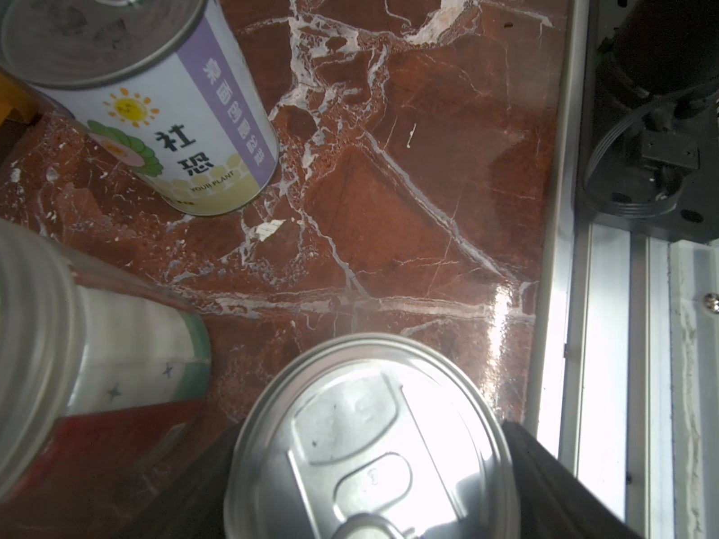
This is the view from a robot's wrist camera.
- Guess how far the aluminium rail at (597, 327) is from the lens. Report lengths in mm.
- Estimated at 146 mm.
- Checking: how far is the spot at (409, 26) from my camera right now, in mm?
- The depth is 211 mm.
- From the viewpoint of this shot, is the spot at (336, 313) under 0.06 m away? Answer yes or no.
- No
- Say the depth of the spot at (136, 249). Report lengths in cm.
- Its depth is about 17.3 cm.
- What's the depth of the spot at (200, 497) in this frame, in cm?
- It's roughly 7.3 cm from the lens.
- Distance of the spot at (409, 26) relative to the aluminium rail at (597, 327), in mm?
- Just about 215 mm.
